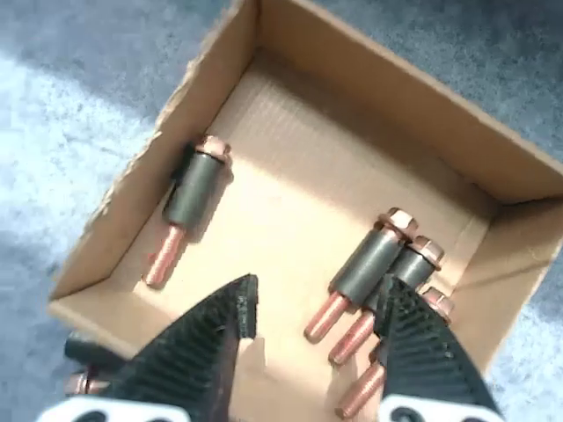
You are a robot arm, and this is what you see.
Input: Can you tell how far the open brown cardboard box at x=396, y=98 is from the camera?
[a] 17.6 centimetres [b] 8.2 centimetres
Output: a
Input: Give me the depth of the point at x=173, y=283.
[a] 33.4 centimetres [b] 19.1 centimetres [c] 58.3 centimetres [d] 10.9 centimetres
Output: b
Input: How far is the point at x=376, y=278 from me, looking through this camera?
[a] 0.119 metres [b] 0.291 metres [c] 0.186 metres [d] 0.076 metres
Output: c
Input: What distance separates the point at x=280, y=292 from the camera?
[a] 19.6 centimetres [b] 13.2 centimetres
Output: a
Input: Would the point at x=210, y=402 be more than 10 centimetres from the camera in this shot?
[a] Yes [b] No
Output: b
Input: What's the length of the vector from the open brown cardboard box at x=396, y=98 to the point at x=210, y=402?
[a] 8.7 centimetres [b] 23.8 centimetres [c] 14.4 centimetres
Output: c
